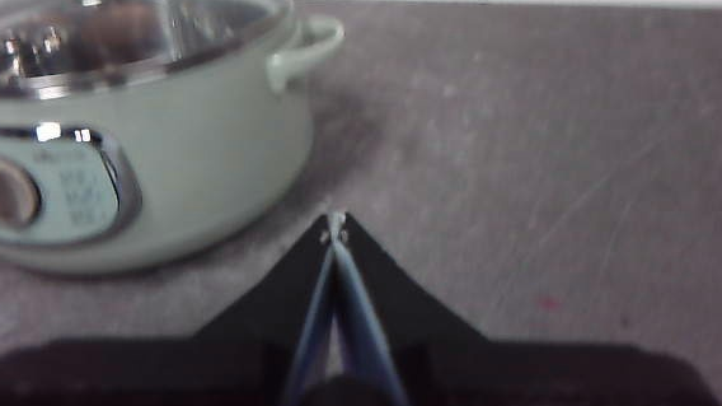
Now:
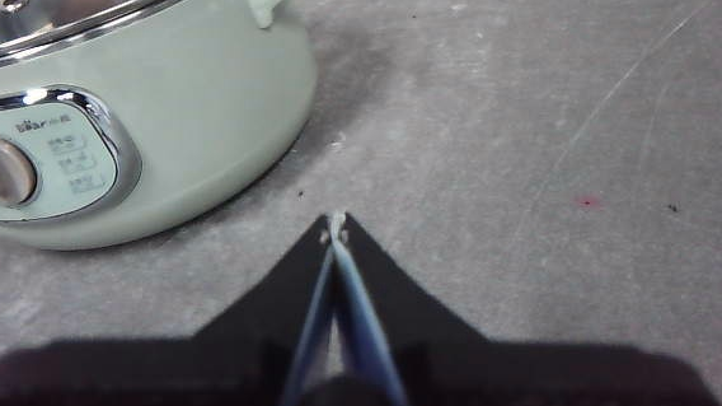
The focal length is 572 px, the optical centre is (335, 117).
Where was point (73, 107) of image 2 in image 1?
[89, 147]
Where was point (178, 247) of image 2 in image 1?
[157, 286]
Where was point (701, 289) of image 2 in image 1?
hidden
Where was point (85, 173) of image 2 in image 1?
[87, 207]
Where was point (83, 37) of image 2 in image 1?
[112, 83]
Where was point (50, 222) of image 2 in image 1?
[43, 246]
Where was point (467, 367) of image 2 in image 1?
on the gripper
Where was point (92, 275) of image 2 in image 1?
[69, 303]
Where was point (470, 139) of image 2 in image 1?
[448, 224]
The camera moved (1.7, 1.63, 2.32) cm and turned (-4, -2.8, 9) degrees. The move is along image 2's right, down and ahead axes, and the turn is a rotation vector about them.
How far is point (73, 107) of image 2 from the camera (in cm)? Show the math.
Same point in image 1: (89, 147)
Lens distortion: small
Without the rotation = (89, 147) rotated by (4, 2.8, -9) degrees = (127, 142)
Disparity in x = 127 - 73 = 54 px
Pixels from centre = 127 - 335 = -208 px
Depth = (focal length × move right - pixels from centre × move ahead) / disparity = (572 × 1.7 - (-208) × 2.32) / 54 = (972.4 - (-482.56)) / 54 = 1454.96 / 54 = 26.9 cm
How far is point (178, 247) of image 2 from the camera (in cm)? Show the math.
Same point in image 1: (157, 286)
Lens distortion: small
Without the rotation = (157, 286) rotated by (4, 2.8, -9) degrees = (215, 264)
Disparity in x = 215 - 178 = 37 px
Pixels from centre = 215 - 335 = -120 px
Depth = (focal length × move right - pixels from centre × move ahead) / disparity = (572 × 1.7 - (-120) × 2.32) / 37 = (972.4 - (-278.4)) / 37 = 1250.8 / 37 = 33.8 cm
